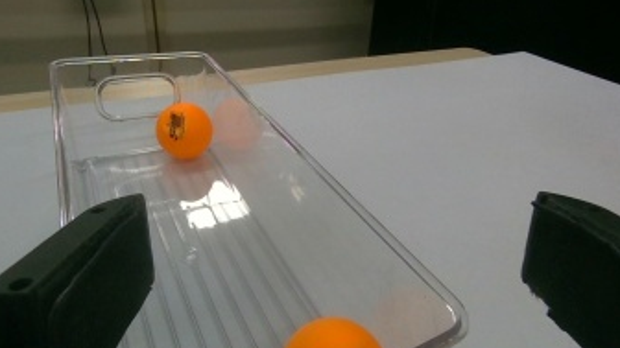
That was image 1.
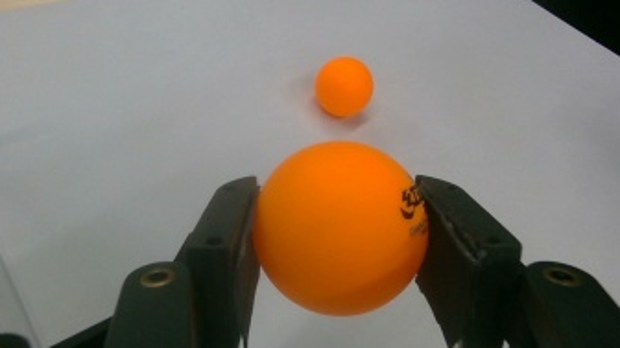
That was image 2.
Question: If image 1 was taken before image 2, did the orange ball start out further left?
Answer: Yes

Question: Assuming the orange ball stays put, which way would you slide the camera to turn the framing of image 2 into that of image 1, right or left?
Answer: Right

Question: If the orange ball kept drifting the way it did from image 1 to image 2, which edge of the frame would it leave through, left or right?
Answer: Right

